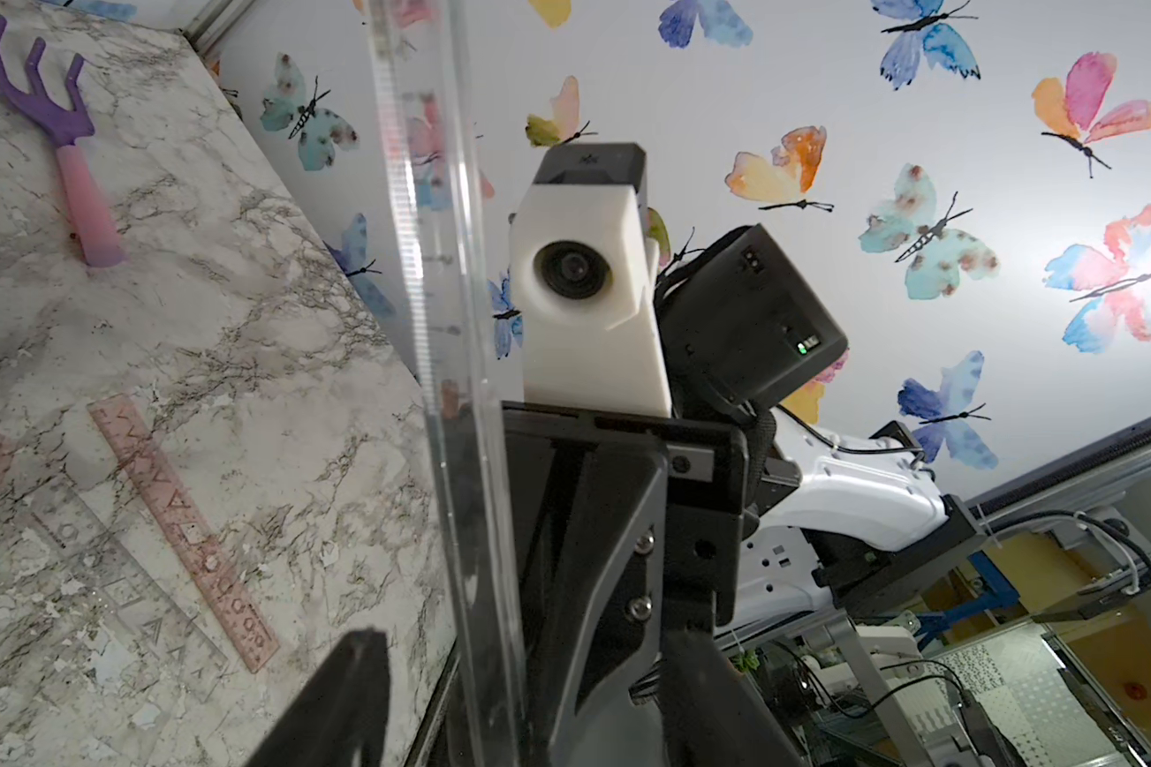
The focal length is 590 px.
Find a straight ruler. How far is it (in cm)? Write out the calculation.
Position in the image: (182, 523)
Edge pixels: (105, 400), (267, 660)
Size in pixels = √((267 − 105)² + (660 − 400)²) = 306 px
Real size ≈ 21.0 cm
Distance = focal length × real size ÷ size in pixels = 590 × 21.0 ÷ 306 = 40.5 cm
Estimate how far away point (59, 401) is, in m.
0.397
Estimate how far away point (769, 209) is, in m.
0.723
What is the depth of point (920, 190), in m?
0.681
